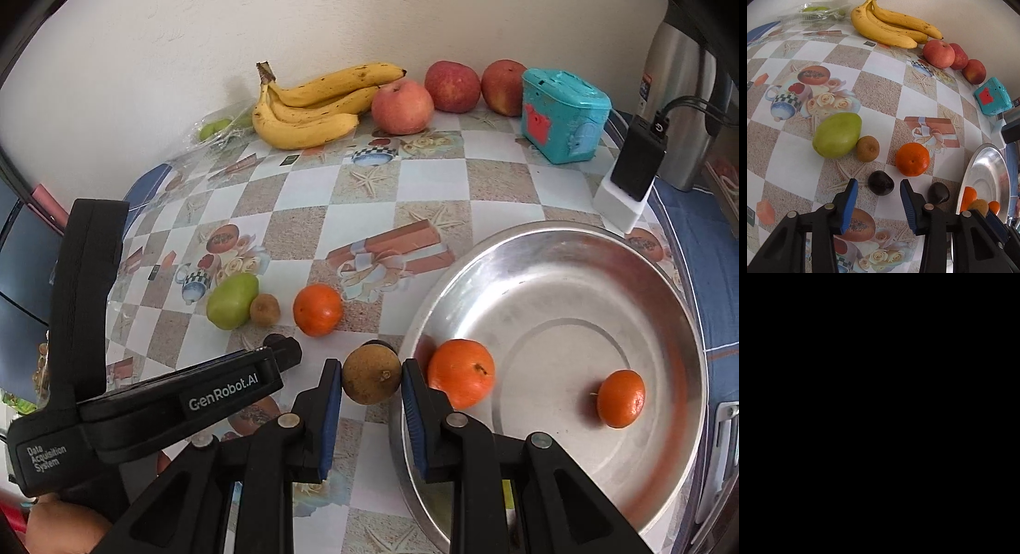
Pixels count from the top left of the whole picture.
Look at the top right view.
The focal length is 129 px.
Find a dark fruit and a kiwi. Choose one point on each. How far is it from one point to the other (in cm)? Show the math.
Dark fruit: pixel (881, 182), depth ≈ 11.8 cm
Kiwi: pixel (868, 148), depth ≈ 12.3 cm
Gap across the image ≈ 3.4 cm
Depth gap = 12.3 - 11.8 = 0.5 cm
Straight-line distance = √(gap across the image² + depth gap²) = √(3.4² + 0.5²) = 3.4 cm
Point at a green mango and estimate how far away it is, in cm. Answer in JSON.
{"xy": [837, 134], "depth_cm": 10.5}
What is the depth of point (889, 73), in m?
0.180
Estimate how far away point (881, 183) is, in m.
0.118
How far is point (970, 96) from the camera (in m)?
0.240
